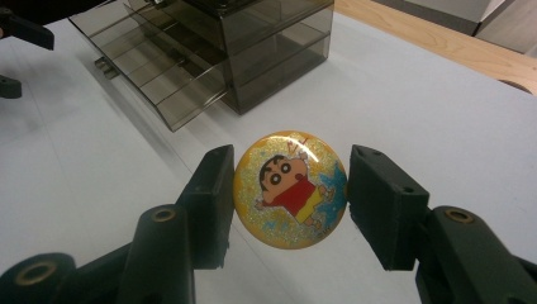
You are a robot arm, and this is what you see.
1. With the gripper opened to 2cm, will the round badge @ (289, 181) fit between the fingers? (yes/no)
no
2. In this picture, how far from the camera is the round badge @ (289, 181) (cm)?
8.5cm
